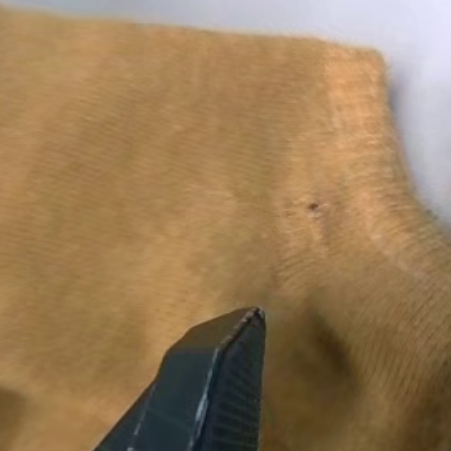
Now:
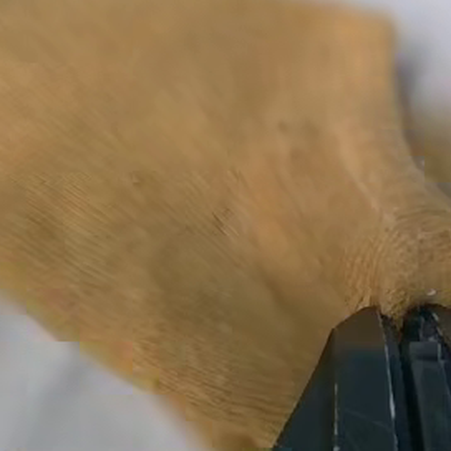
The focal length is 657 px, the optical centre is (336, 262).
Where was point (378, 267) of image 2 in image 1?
moved
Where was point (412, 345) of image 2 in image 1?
on the gripper
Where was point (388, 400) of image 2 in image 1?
on the gripper
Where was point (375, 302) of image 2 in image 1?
moved
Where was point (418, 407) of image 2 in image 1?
on the gripper
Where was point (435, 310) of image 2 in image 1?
on the gripper
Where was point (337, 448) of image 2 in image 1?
on the gripper
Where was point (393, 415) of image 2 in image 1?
on the gripper
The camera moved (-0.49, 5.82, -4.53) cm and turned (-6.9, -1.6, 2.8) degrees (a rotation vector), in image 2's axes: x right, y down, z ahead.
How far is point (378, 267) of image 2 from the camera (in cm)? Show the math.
Same point in image 1: it moved, so can't triangulate
Estimated depth ≈ 10.1 cm
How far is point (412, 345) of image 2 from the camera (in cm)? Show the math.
Same point in image 1: it moves with the camera, so can't triangulate
Estimated depth ≈ 7.9 cm
